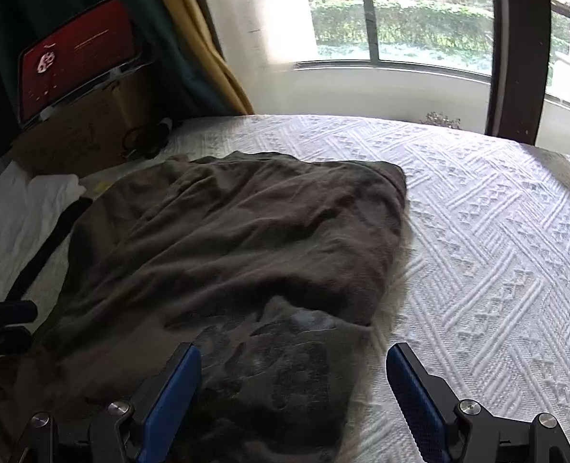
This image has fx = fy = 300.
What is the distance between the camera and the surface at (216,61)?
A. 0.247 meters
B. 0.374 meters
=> B
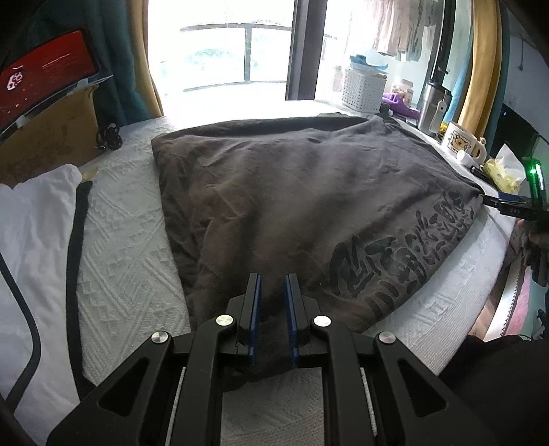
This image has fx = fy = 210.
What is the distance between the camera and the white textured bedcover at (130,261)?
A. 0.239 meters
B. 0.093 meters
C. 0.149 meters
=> C
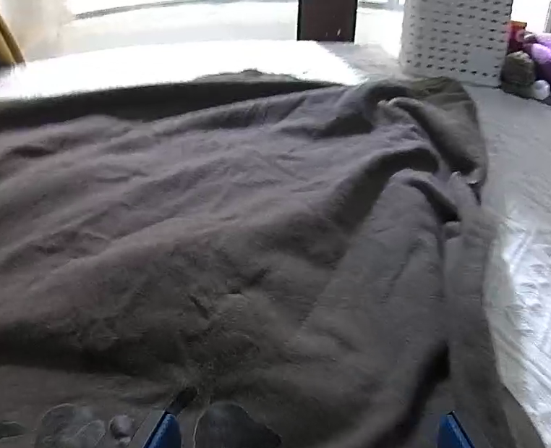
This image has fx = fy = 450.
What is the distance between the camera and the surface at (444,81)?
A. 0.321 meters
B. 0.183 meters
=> A
